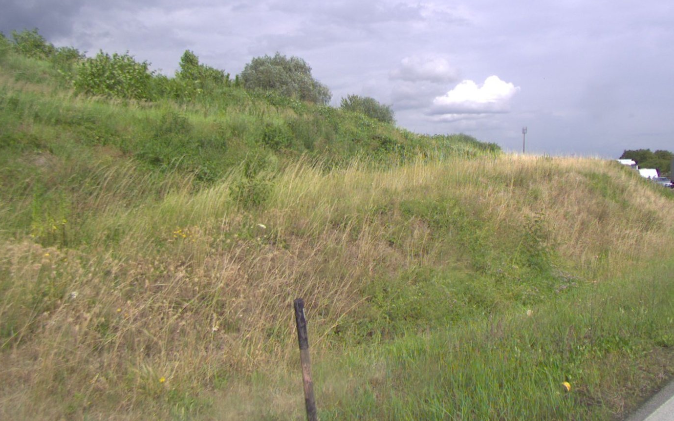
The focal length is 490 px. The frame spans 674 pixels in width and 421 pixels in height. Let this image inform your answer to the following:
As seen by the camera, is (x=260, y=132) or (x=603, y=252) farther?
(x=260, y=132)

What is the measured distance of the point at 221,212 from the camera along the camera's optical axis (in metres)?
7.43

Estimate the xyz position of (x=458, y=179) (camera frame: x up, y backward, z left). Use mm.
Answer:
(782, -12843, -3255)

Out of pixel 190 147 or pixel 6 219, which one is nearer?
pixel 6 219

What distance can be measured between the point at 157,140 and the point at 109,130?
1.18 meters

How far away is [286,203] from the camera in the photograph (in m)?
8.38

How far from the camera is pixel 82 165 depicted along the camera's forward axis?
33.3 feet

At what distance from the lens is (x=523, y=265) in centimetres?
818

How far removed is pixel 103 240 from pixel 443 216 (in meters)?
5.78

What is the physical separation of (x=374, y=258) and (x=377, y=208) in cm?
156

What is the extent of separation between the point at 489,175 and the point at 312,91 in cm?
6178

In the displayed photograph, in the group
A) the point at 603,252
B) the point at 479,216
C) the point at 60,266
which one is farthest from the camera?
the point at 603,252

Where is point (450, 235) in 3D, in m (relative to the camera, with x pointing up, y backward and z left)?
(-0.43, -8.77, -2.06)

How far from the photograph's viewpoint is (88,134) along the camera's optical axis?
1151 cm

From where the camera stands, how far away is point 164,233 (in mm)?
6313

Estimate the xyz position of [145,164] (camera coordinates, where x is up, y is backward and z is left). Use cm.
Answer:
(102, -1128, 440)

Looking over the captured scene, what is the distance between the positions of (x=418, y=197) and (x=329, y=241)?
305cm

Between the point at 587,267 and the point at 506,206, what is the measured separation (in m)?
2.20

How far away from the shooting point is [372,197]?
9.02 metres

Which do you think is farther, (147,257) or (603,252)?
(603,252)

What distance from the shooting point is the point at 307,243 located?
6.97 m

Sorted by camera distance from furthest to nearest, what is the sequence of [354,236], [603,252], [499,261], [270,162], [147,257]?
[270,162], [603,252], [499,261], [354,236], [147,257]

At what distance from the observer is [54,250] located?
513cm
